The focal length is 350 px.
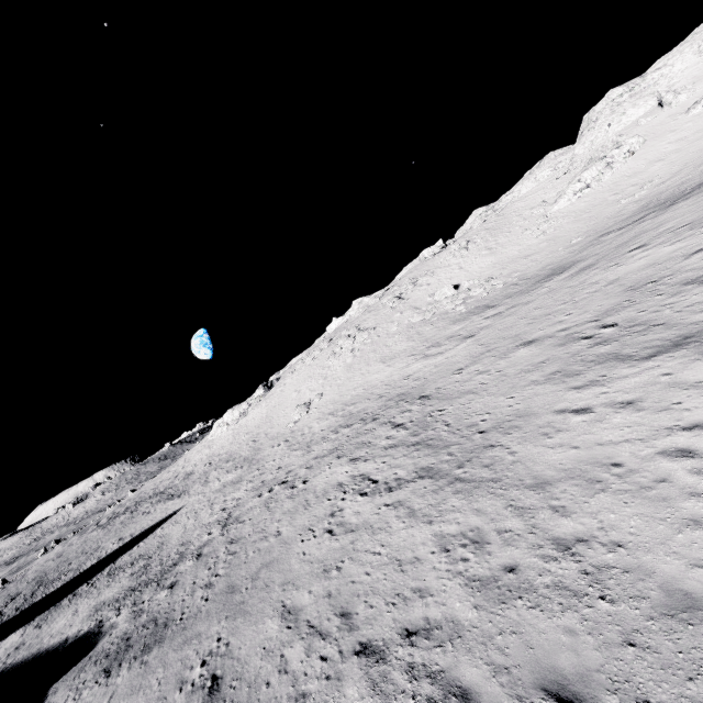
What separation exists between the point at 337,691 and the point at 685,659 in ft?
21.4

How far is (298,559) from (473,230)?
56130 mm

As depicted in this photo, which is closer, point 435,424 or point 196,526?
point 435,424

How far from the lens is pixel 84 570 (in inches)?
1201

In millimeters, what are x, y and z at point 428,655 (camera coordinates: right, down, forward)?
(1641, 6437, 7449)

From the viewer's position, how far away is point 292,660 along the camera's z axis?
9.12 metres

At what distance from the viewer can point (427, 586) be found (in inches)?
359

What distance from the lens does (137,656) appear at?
43.3 ft

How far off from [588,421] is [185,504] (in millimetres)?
35308

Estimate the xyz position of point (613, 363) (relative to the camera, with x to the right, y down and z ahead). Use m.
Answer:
(9.88, 0.44, 13.26)

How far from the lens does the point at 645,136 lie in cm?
4269

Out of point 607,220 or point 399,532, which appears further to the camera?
point 607,220

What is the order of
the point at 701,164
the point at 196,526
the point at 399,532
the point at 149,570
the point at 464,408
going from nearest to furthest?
the point at 399,532 → the point at 464,408 → the point at 149,570 → the point at 196,526 → the point at 701,164

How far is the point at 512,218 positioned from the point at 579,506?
1989 inches

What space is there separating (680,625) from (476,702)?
366cm

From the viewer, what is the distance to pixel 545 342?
712 inches

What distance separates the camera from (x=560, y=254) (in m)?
33.6

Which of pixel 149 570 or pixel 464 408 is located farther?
pixel 149 570

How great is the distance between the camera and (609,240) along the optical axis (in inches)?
1109

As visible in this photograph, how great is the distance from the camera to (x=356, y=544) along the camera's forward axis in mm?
12273

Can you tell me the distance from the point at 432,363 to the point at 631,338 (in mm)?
14320

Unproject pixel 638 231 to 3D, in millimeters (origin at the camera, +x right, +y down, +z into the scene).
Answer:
(20583, -8619, 25188)

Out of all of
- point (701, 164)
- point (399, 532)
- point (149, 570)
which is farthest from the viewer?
point (701, 164)
